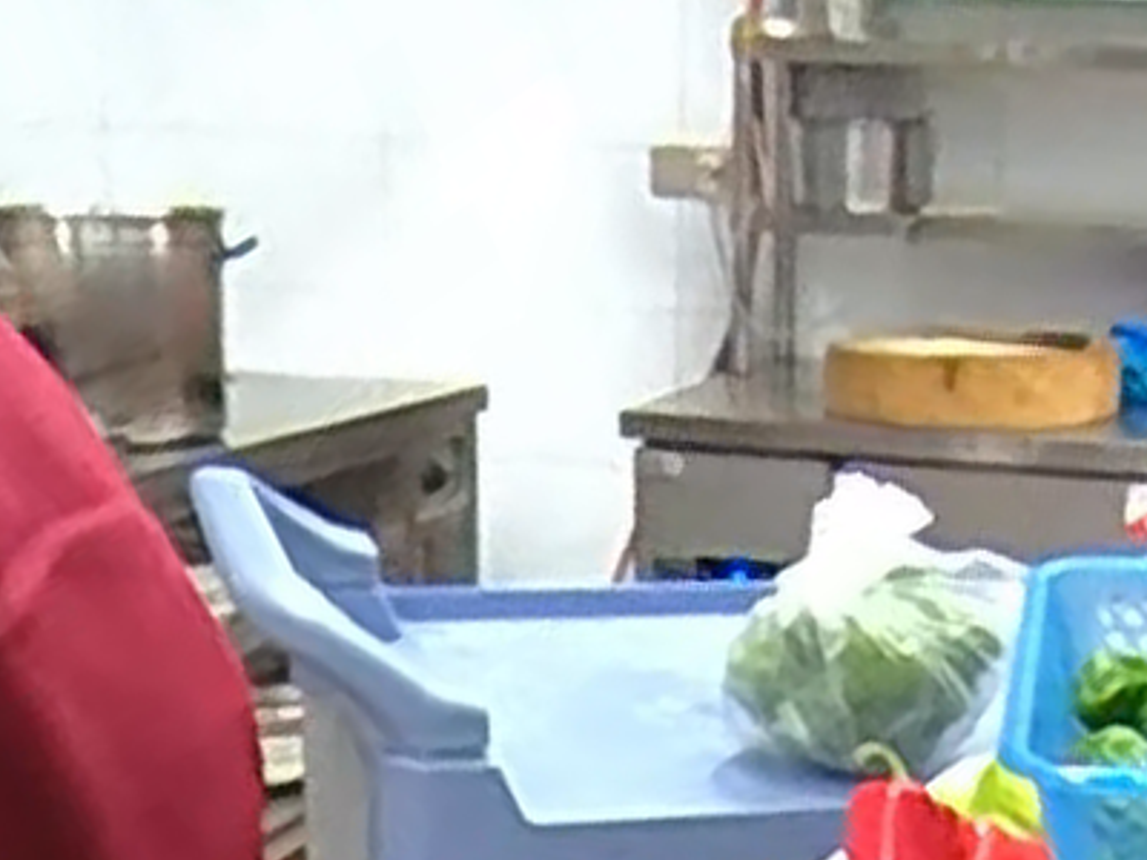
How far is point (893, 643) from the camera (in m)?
1.17
